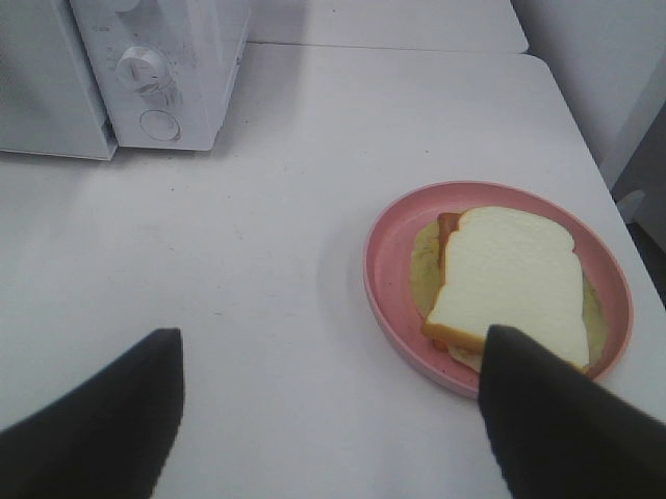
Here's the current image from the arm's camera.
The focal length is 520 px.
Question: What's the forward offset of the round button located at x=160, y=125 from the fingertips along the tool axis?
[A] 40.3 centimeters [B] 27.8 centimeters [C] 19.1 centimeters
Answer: [A] 40.3 centimeters

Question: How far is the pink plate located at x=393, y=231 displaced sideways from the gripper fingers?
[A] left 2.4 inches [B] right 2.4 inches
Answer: [B] right 2.4 inches

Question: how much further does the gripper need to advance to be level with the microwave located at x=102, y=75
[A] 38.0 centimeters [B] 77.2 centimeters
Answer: [A] 38.0 centimeters

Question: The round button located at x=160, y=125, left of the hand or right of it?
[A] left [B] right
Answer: [A] left

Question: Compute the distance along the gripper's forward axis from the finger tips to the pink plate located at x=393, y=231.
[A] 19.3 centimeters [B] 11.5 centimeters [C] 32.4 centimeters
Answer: [C] 32.4 centimeters

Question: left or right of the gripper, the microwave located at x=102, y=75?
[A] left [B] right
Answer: [A] left

